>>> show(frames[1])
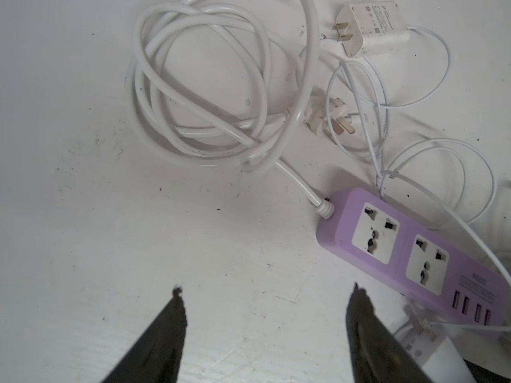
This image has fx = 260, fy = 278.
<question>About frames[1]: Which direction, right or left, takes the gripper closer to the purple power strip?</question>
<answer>Right.</answer>
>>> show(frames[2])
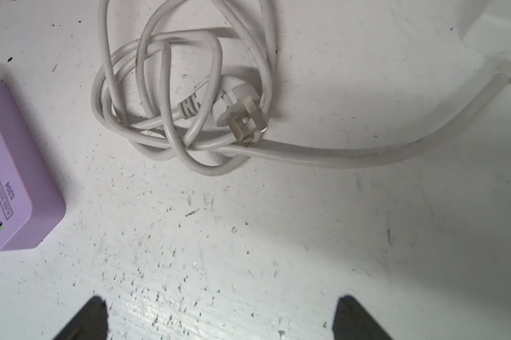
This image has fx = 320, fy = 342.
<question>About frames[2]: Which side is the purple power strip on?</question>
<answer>Left.</answer>
